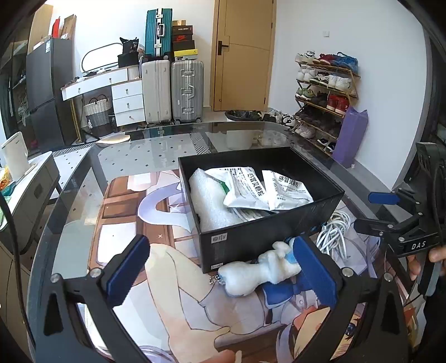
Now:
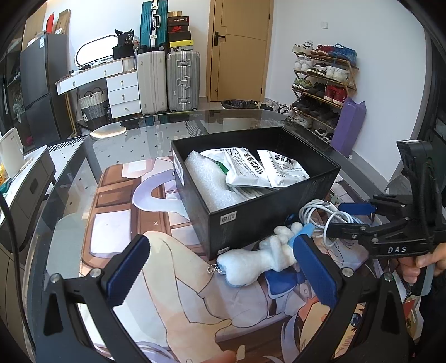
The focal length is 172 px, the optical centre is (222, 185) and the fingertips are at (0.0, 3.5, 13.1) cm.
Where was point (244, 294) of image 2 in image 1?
[242, 303]
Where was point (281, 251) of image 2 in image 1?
[278, 265]
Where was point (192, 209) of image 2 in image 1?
[193, 225]
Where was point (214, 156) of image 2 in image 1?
[218, 175]
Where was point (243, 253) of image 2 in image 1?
[242, 265]
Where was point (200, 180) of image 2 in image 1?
[201, 198]
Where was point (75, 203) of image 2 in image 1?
[79, 210]
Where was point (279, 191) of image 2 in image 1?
[277, 214]
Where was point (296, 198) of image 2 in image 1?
[294, 219]
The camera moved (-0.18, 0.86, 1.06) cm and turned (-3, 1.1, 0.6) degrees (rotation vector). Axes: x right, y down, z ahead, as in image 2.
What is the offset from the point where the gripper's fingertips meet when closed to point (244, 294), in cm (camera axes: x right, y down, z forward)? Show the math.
Same point in image 1: (242, 303)
Lens distortion: too large to triangulate
Estimated depth ≈ 13.4 cm
Right of the camera ≈ 2.1 cm
Down from the camera ≈ 9.9 cm
From the fingertips = (right, down, depth) − fingertips = (2.1, 9.9, 13.4) − (0.0, 3.5, 13.1) = (2.1, 6.4, 0.3) cm
Between the fingers? no
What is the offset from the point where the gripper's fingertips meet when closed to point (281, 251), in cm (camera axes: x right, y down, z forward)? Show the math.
Same point in image 1: (278, 265)
Lens distortion: too large to triangulate
Estimated depth ≈ 13.8 cm
Right of the camera ≈ 5.3 cm
Down from the camera ≈ 5.9 cm
From the fingertips = (right, down, depth) − fingertips = (5.3, 5.9, 13.8) − (0.0, 3.5, 13.1) = (5.3, 2.4, 0.7) cm
Between the fingers? no
